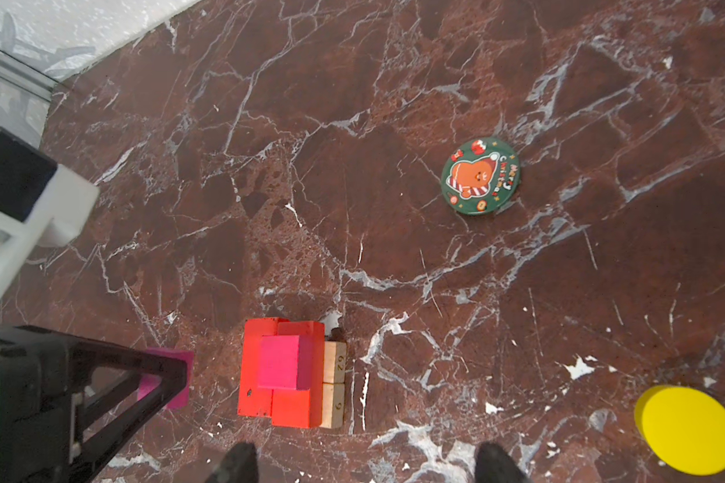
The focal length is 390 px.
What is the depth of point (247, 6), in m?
0.430
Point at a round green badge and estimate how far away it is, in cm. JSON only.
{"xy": [480, 176], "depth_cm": 24.7}
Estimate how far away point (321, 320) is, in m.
0.287
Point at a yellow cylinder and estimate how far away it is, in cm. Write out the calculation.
Location: (687, 432)
Opposite edges: (664, 462), (709, 395)
Size in pixels = sqrt((709 - 664)**2 + (462 - 395)**2) = 81 px
Real size ~ 3.1 cm
Distance from the camera = focal length * real size / size in pixels = 390 * 3.1 / 81 = 14.9 cm
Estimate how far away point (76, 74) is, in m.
0.609
